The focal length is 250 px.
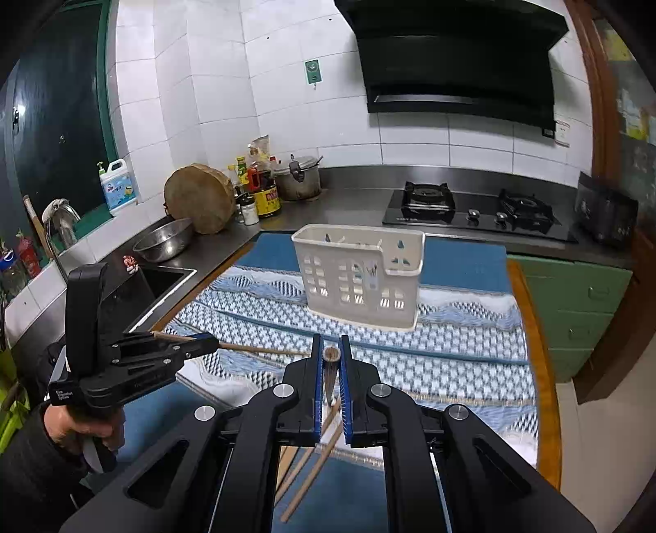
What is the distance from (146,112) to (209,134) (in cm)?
38.7

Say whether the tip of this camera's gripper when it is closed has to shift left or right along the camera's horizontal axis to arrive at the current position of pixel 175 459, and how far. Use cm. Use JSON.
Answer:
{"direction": "left", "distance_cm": 4.4}

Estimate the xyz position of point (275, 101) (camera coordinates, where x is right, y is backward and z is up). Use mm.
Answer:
(-271, -1079, 940)

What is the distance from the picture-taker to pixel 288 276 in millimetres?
572

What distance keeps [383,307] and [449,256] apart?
0.844 ft

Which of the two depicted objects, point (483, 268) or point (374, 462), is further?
point (483, 268)

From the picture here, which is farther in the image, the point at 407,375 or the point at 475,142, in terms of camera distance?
the point at 475,142

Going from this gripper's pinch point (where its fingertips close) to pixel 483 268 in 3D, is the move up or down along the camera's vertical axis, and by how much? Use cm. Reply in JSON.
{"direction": "up", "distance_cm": 6.0}

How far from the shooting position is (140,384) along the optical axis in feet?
0.460

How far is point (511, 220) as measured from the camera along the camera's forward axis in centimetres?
72.8

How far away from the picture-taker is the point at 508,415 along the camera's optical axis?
0.223 m

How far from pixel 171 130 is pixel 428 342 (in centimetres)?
131.8

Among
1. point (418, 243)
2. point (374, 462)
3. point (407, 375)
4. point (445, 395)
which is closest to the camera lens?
point (374, 462)

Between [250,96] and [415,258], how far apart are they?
131.3 centimetres

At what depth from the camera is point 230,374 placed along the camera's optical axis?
35.8 cm

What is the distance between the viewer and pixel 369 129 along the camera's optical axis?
3.405 ft

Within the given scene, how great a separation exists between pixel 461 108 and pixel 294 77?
0.819m

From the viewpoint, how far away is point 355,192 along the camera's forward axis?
1.146 metres

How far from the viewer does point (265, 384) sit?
13.33 inches

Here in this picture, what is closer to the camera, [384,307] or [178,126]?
[384,307]

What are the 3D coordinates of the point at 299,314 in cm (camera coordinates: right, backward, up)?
(-4.9, -44.9, -6.3)

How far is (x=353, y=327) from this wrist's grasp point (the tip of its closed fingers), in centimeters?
28.3

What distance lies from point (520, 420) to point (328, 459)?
24.6cm

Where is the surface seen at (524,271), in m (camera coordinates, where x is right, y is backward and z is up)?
(0.632, -0.628, 0.026)

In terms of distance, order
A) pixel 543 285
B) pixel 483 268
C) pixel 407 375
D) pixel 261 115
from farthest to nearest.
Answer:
pixel 261 115, pixel 543 285, pixel 483 268, pixel 407 375

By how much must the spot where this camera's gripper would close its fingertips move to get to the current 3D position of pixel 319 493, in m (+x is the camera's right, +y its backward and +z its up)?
(-0.009, -0.072, -0.196)

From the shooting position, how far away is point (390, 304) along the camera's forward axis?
36.2 cm
